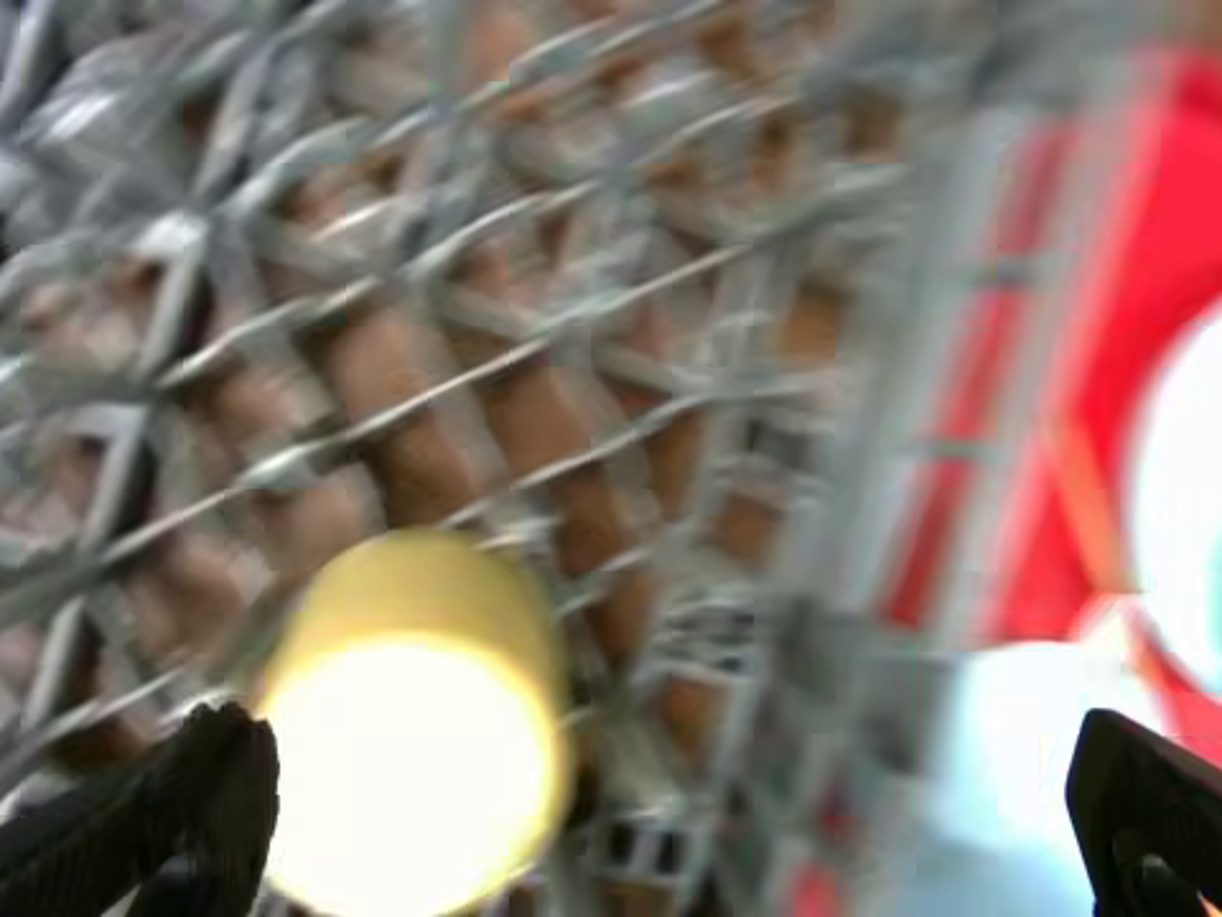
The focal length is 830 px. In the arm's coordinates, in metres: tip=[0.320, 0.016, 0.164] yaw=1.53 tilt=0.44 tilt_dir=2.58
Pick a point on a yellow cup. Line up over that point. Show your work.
Yellow cup: at (408, 699)
Spot straight below the gripper: (543, 523)
Gap right in the picture ≈ -0.034 m
Gap up in the picture ≈ -0.017 m
Picture right, in the arm's axes = (cos(yaw), sin(yaw)) = (cos(1.53), sin(1.53)) = (0.041, 0.999)
Picture up, in the arm's axes = (-sin(yaw), cos(yaw)) = (-0.999, 0.041)
Move = gap right * picture right + gap up * picture up = -0.034 * (0.041, 0.999) + (-0.017) * (-0.999, 0.041) = (0.016, -0.035) m
Target = tip + move = (0.320, 0.016) + (0.016, -0.035) = (0.336, -0.019) m
Distance to move = sqrt(0.016^2 + (-0.035)^2) = 0.038 m
Lined up before the move (within 0.02 m)? 0.038 >= 0.02, so no
